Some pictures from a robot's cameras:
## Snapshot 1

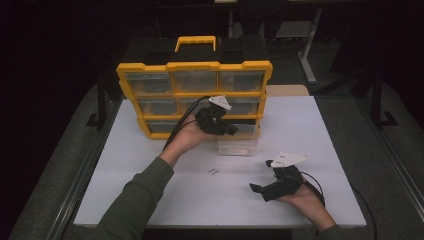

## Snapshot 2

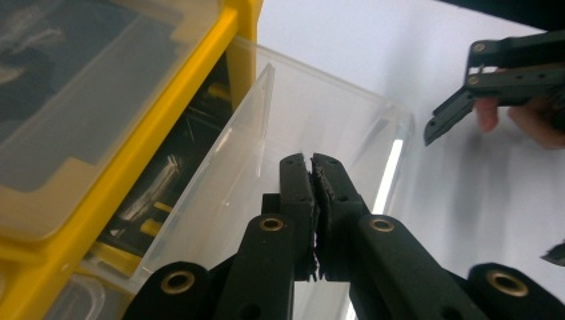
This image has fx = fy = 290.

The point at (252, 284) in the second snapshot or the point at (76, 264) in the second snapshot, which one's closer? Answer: point at (252, 284) in the second snapshot
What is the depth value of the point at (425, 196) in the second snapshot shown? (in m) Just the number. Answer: 0.237
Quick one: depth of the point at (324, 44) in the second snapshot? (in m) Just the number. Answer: 0.301
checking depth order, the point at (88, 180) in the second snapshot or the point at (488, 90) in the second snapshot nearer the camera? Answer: point at (88, 180) in the second snapshot
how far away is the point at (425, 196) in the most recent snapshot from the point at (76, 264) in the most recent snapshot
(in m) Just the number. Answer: 0.234
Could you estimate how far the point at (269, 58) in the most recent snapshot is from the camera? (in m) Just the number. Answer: 0.145
